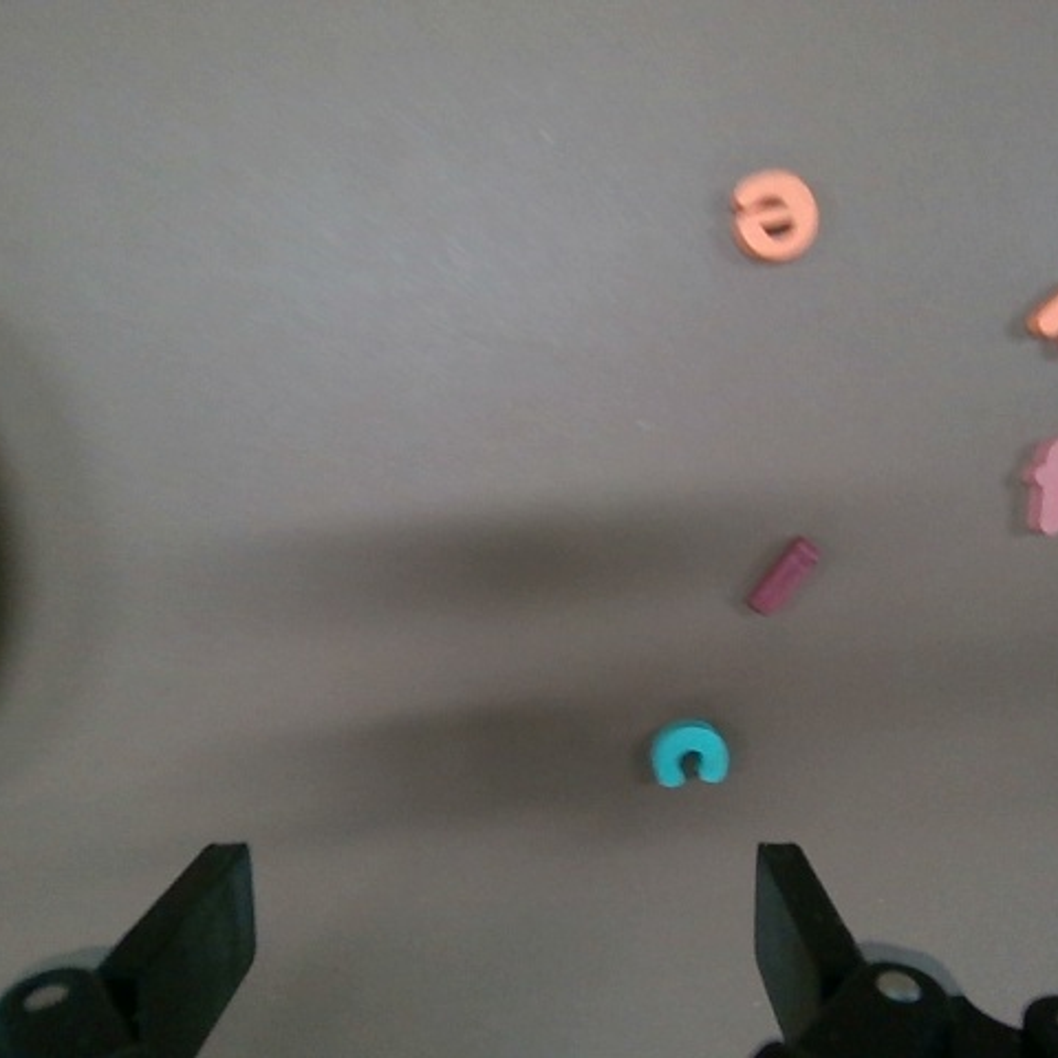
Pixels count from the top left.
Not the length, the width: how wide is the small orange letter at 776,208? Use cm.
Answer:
Around 2.6 cm, I'd say.
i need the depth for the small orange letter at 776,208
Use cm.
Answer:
I'd estimate 26.1 cm.
